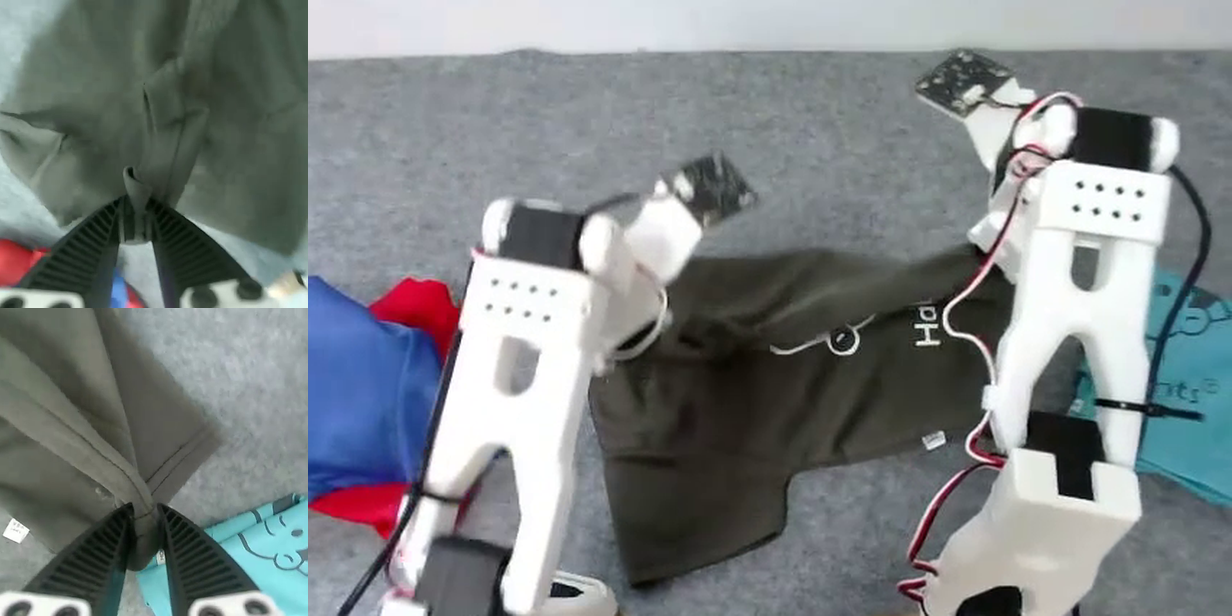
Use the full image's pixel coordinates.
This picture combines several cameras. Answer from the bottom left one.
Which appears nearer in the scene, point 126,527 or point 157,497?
point 126,527

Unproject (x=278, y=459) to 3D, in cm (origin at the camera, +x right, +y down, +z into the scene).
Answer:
(11.1, -0.2, 25.2)

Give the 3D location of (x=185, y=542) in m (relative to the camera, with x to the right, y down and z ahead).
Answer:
(0.011, 0.029, 0.104)

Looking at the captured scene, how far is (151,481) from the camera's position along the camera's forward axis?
8.92 inches

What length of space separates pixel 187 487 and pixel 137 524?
0.133 m

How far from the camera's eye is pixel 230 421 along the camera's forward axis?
0.777 feet

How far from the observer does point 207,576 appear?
0.087 m

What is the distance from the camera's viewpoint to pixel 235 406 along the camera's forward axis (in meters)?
0.234

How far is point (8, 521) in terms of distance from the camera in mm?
240

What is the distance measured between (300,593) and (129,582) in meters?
0.164

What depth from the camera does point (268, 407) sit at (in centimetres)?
23.7

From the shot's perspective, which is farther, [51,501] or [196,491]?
[196,491]

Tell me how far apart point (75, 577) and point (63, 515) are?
0.141m

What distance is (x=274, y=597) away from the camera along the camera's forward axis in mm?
272

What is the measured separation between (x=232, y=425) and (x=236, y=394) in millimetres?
24

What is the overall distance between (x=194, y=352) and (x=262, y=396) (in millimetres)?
67

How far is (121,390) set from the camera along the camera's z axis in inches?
8.21

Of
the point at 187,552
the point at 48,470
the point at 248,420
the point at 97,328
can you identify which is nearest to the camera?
the point at 187,552

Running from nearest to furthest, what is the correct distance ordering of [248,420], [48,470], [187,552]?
[187,552], [48,470], [248,420]

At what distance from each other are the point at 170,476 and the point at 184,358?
9.1cm

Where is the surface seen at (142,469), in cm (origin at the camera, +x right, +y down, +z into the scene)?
(-0.9, 0.6, 22.5)

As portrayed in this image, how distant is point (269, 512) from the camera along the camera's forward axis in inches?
10.05

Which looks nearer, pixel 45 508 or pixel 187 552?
pixel 187 552
